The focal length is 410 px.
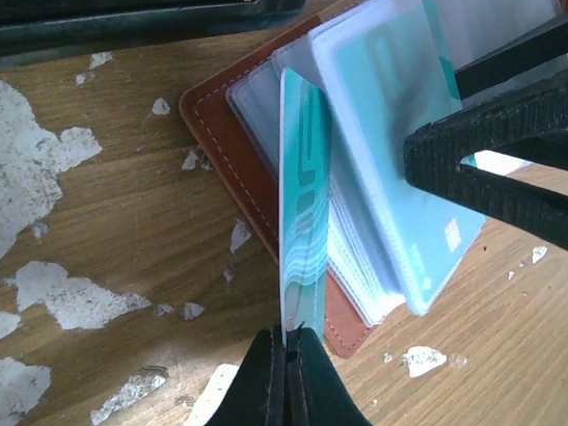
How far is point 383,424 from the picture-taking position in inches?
6.35

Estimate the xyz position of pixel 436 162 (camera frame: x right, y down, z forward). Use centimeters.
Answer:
(4.2, -1.4, 11.1)

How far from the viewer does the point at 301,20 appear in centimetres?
13.1

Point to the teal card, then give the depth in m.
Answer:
(304, 194), 0.094 m

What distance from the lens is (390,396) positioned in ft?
0.535

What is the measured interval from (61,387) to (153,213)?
4.6 centimetres

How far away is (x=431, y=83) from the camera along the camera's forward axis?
0.424ft

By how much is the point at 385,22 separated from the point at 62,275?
4.24 inches

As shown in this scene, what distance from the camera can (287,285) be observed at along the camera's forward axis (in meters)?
0.086

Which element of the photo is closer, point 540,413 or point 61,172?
point 61,172

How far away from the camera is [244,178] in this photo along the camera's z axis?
0.119m

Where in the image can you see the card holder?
[226,153]

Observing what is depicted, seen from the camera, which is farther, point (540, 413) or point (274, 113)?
point (540, 413)

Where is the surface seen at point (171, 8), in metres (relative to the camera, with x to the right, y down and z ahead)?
(-0.020, -0.037, 0.073)

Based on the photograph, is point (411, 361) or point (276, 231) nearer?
point (276, 231)

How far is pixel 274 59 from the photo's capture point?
0.103 metres

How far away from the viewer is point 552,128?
92mm

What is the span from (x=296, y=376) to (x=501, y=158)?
0.401 ft

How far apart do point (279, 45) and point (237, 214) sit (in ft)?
0.178
